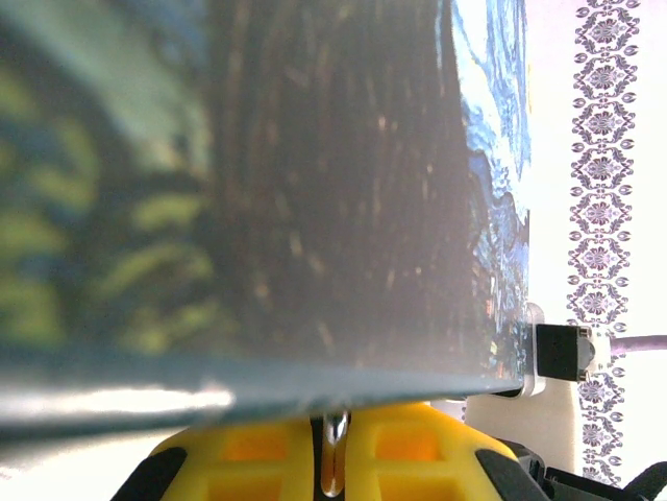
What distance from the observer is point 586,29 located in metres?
0.54

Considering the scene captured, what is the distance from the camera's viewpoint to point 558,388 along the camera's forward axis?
0.18 metres

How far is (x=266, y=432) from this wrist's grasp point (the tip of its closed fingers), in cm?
2.6

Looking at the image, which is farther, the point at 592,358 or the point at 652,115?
the point at 652,115

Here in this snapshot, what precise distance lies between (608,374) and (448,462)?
61.1cm

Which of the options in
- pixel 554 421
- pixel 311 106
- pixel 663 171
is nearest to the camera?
pixel 311 106

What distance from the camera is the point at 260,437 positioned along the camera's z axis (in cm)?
6.9

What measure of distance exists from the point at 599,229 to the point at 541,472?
1.614 ft

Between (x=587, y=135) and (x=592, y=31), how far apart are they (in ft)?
0.45

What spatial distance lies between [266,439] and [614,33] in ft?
2.23

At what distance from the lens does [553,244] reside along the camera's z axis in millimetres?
561

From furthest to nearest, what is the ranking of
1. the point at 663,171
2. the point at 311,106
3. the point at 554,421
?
the point at 663,171 > the point at 554,421 > the point at 311,106

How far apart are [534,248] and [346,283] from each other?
1.922 feet

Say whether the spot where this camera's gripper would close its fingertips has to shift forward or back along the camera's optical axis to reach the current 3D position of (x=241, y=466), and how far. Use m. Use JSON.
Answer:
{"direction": "back", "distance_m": 0.035}

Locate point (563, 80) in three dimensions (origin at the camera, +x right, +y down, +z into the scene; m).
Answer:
(0.323, -0.236, 0.554)

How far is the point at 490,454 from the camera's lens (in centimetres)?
6.2

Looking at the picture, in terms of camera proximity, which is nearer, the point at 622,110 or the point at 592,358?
the point at 592,358

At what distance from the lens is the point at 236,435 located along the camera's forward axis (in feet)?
0.22

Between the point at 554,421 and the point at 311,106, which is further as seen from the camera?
the point at 554,421

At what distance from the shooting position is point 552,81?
55.9 cm

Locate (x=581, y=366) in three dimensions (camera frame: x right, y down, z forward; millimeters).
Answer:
(107, 47, 170)

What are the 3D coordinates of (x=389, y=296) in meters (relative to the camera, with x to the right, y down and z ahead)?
(0.011, 0.007, 0.070)

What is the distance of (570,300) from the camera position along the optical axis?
55.5 cm

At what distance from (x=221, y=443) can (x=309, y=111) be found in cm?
5.2

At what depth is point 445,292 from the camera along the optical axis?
0.298ft

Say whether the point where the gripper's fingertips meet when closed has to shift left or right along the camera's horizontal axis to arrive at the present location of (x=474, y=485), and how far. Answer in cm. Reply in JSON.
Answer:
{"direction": "right", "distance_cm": 1.9}

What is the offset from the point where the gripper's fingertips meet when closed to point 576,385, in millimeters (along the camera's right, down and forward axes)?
(109, 23, 84)
